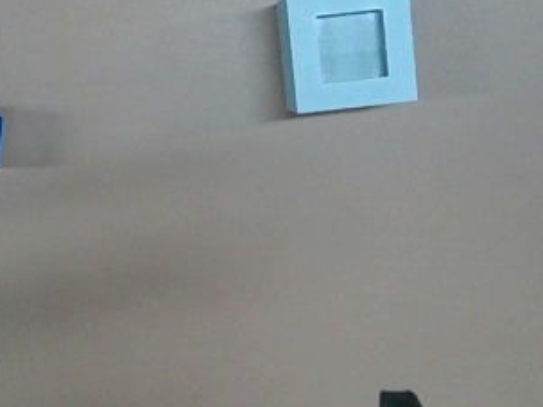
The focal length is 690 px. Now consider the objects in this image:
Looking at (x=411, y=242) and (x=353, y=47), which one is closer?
(x=353, y=47)

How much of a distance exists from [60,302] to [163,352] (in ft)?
0.333

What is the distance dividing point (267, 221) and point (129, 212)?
119 mm

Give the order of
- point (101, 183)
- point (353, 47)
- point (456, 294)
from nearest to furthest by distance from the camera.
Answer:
1. point (353, 47)
2. point (101, 183)
3. point (456, 294)

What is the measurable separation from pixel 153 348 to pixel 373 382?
199mm

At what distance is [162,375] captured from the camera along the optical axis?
62.0 cm

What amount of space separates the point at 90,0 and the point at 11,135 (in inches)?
5.22

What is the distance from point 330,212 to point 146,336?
0.195 meters

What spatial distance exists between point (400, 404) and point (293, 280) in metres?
0.482

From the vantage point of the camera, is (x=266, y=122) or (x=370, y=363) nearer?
(x=266, y=122)

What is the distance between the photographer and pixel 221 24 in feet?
1.874

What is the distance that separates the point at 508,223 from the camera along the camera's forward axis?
0.621 metres

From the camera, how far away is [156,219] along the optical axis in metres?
0.595

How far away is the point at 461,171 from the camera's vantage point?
60.9 cm

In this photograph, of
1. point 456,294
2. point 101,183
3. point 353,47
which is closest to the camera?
point 353,47

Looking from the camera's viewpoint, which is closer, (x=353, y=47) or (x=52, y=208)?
(x=353, y=47)

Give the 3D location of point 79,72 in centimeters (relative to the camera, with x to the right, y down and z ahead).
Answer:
(-16.2, -11.1, 56.8)

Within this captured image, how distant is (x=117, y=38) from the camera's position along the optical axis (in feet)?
1.857

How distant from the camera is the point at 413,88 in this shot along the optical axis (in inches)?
20.20

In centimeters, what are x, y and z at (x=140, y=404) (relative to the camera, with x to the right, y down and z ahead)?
(-11.7, 17.8, 62.3)

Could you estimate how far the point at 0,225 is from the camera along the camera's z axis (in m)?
0.585

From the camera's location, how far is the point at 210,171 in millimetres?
592

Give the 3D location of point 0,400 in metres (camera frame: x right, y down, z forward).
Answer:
(-0.241, 0.175, 0.612)
